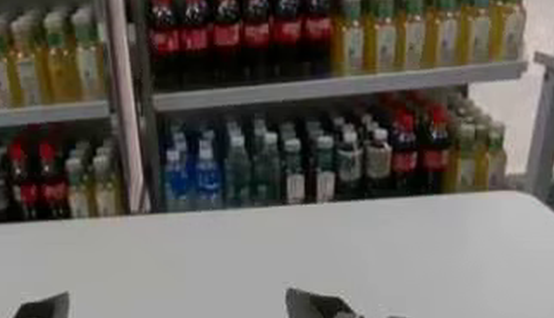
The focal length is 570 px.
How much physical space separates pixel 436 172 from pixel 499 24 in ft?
1.189

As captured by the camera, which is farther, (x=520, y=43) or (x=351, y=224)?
(x=520, y=43)

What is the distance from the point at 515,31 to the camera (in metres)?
1.429

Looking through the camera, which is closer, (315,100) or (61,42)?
(61,42)

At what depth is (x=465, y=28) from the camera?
1409 mm

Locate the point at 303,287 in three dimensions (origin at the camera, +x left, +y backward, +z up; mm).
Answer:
(-21, -471, -107)

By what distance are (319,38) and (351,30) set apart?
0.074 m

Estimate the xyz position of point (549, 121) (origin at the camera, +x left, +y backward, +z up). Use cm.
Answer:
(-55.8, -129.2, 7.3)

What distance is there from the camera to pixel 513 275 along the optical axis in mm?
487

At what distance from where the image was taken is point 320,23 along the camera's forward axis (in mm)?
1365

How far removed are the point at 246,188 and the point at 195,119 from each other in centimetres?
29.6

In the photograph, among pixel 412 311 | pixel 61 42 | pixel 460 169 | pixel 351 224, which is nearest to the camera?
pixel 412 311

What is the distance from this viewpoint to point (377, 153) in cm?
144.3

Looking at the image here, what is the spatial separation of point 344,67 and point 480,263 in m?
0.939

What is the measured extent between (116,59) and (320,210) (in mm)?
750

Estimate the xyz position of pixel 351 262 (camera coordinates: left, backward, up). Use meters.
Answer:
(-0.064, -0.509, -0.091)

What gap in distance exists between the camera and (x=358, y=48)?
139.2 centimetres

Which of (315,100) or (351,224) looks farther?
(315,100)

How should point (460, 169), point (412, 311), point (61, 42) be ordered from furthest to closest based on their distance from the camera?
point (460, 169) > point (61, 42) > point (412, 311)

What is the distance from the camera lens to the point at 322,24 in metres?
1.366

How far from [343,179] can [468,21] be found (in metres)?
0.450

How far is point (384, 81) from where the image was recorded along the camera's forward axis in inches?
54.68

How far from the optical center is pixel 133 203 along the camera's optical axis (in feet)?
4.322
